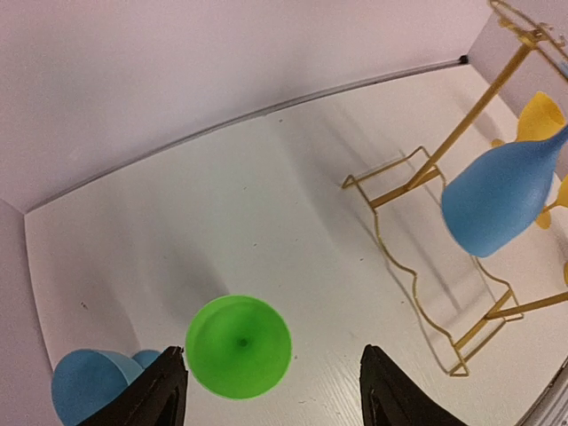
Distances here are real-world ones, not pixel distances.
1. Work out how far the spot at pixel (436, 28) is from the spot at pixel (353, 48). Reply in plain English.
Straight-line distance, the spot at pixel (436, 28) to the spot at pixel (353, 48): 24.3 cm.
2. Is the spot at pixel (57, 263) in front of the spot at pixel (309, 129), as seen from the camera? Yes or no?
Yes.
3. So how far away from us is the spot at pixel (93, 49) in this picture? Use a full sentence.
The camera sees the spot at pixel (93, 49) at a depth of 27.7 cm.
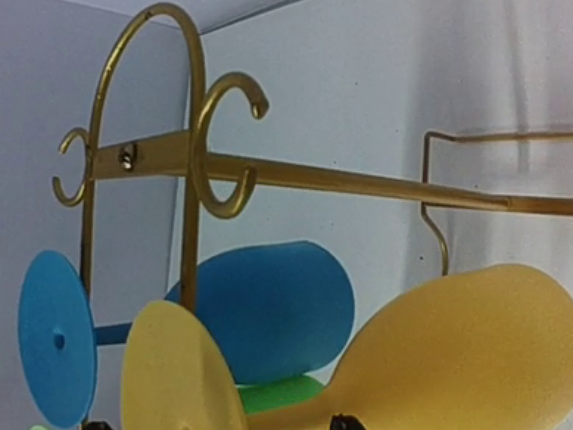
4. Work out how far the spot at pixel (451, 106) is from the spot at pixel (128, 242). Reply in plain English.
Straight-line distance, the spot at pixel (451, 106) to the spot at pixel (128, 242): 55.6 cm.
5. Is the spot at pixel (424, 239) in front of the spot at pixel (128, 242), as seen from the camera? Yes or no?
Yes.
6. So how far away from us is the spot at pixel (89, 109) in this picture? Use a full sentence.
The camera sees the spot at pixel (89, 109) at a depth of 72.8 cm.
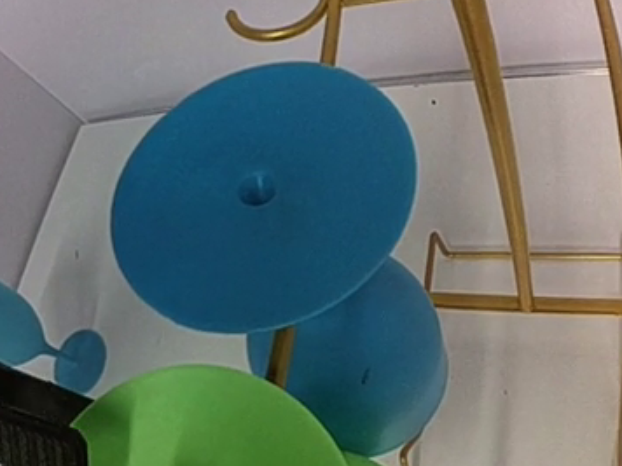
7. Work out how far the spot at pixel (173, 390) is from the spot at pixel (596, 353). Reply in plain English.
Straight-line distance, the spot at pixel (173, 390) to the spot at pixel (596, 353): 37.4 cm.
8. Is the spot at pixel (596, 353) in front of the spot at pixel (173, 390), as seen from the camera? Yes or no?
No.
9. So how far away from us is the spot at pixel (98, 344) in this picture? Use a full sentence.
The camera sees the spot at pixel (98, 344) at a depth of 59.2 cm.
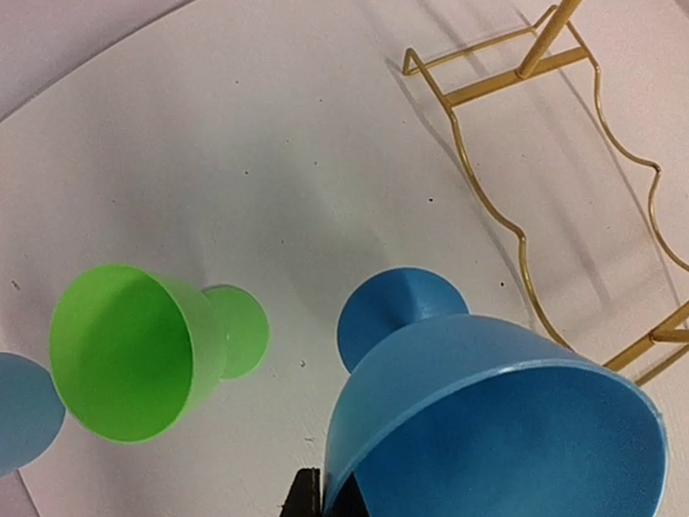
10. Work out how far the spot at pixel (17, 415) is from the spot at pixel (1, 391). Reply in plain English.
Straight-line distance, the spot at pixel (17, 415) to the spot at pixel (1, 391): 1.8 cm.
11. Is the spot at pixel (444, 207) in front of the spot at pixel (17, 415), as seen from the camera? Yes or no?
No.
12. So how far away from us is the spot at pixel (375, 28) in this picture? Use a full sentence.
The camera sees the spot at pixel (375, 28) at a depth of 36.3 cm.
